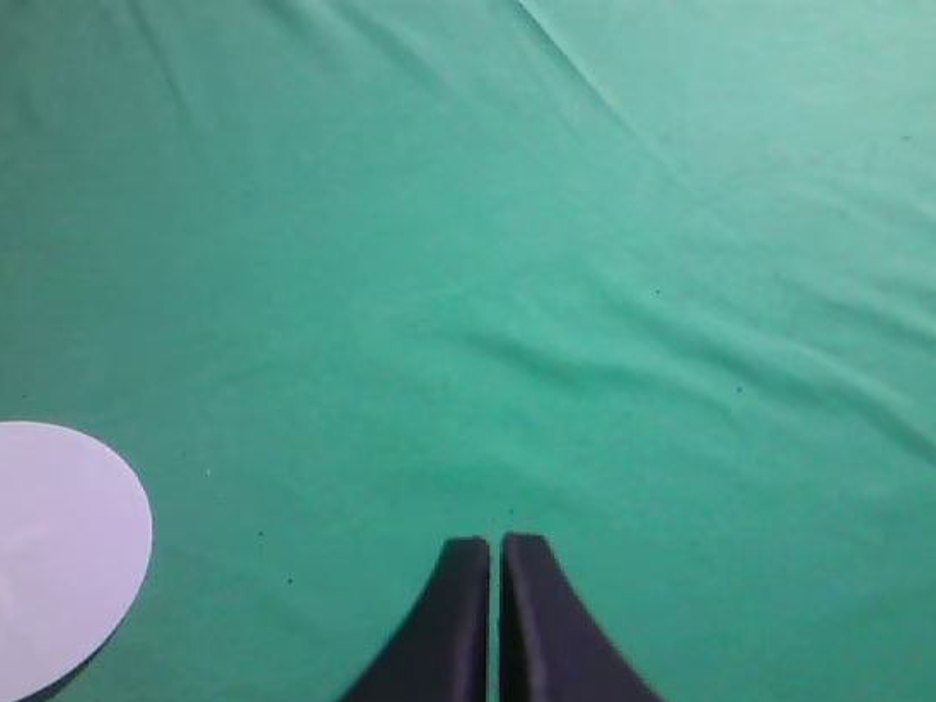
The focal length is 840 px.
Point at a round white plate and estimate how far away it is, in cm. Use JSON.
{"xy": [26, 564], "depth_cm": 31.8}
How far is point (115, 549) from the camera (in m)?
0.326
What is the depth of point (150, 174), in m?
0.450
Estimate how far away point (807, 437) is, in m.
0.363
